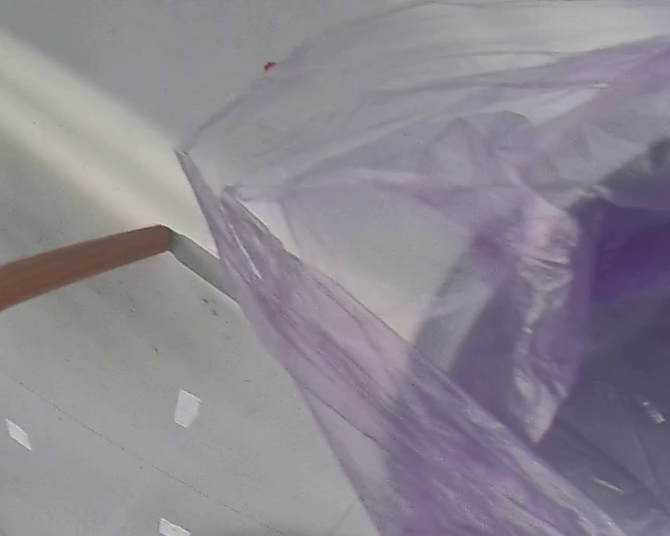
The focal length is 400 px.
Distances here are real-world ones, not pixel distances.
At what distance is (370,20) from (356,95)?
56 mm

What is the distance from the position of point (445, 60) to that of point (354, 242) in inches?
6.09

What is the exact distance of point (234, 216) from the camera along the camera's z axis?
35.8 centimetres

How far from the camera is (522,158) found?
27.9 cm

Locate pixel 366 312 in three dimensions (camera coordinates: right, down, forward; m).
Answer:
(0.028, 0.038, 0.348)

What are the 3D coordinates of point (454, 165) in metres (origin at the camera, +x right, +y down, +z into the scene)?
(0.086, -0.078, 0.294)

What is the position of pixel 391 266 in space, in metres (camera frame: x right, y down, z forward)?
(0.046, -0.002, 0.331)

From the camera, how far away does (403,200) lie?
31.5cm

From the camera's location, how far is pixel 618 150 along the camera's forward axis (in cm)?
26.1

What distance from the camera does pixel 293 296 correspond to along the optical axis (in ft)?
1.20

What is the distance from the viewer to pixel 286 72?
309 mm

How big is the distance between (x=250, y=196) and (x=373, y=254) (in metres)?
0.12

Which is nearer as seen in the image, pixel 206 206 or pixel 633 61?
pixel 633 61

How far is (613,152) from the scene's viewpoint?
262 mm

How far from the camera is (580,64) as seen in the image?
254 millimetres

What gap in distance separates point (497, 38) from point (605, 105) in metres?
0.09

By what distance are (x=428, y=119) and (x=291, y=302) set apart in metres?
0.19

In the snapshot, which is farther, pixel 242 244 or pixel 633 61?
pixel 242 244

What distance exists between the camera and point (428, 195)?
0.31 metres

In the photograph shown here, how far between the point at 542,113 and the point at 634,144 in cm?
7.3
